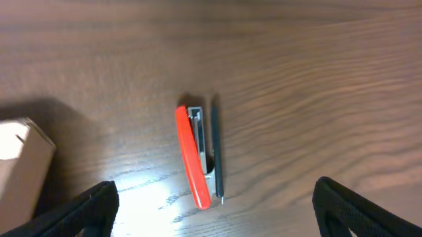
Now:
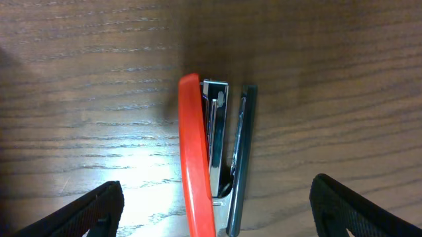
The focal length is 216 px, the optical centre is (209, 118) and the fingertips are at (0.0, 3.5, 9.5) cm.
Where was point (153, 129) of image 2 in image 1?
[163, 142]
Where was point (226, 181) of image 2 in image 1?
[211, 166]
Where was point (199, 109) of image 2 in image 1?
[187, 123]
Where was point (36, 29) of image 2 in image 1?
[92, 95]
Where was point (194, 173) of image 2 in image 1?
[190, 159]
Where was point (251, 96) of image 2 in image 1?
[215, 111]
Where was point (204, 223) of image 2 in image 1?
[201, 190]
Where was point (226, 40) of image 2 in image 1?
[197, 85]
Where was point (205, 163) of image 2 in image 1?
[196, 153]
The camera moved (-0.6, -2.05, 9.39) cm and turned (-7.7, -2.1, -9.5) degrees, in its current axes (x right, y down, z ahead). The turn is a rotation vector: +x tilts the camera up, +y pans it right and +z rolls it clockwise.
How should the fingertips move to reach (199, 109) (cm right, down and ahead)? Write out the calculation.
Match in image 1: (187, 123)
Lens distortion: small
Without the rotation = (187, 123) rotated by (7.7, 2.1, 9.5) degrees = (197, 91)
Disparity in y = 91 - 109 = -18 px
Pixels from centre = 91 - 118 = -27 px
Depth = (focal length * move down - pixels from centre * move ahead) / disparity = (216 * (-2.05) - (-27) * 9.39) / (-18) = (-442.8 - (-253.53)) / (-18) = -189.27 / (-18) = 10.5 cm
Right of the camera = (x - centre x) * depth / focal length = (199 - 209) * 10.5 / 216 = -0.5 cm
Down from the camera = (y - centre y) * depth / focal length = (109 - 118) * 10.5 / 216 = -0.4 cm
From the fingertips = (right, down, depth) - fingertips = (-0.5, -0.4, 10.5) - (0.0, 3.5, 9.5) = (-0.5, -3.9, 1.0) cm
Is that point where the fingertips would close? no
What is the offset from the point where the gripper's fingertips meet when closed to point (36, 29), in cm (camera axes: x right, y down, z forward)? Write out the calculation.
Match in image 1: (92, 95)
Lens distortion: small
Without the rotation = (92, 95) rotated by (7.7, 2.1, 9.5) degrees = (107, 47)
Disparity in x = 107 - 36 = 71 px
Pixels from centre = 107 - 209 = -102 px
Depth = (focal length * move right - pixels from centre * move ahead) / disparity = (216 * (-0.6) - (-102) * 9.39) / 71 = (-129.6 - (-957.78)) / 71 = 828.18 / 71 = 11.7 cm
Right of the camera ~ -9.5 cm
Down from the camera ~ -4.9 cm
From the fingertips = (right, down, depth) - fingertips = (-9.5, -4.9, 11.7) - (0.0, 3.5, 9.5) = (-9.5, -8.4, 2.2) cm
Is that point where the fingertips would close? no
